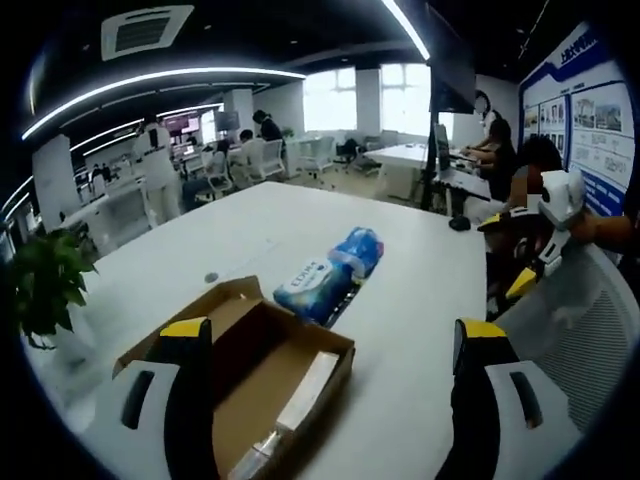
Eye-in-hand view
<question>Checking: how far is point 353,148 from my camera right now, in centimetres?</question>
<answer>446.8 centimetres.</answer>
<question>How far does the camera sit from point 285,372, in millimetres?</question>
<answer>269 millimetres.</answer>
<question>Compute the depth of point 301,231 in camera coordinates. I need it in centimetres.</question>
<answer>66.8 centimetres.</answer>
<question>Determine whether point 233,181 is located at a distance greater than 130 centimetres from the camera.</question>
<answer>Yes.</answer>
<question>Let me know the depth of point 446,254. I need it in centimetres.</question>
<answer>52.6 centimetres.</answer>
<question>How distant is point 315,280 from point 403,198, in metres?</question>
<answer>2.979 metres.</answer>
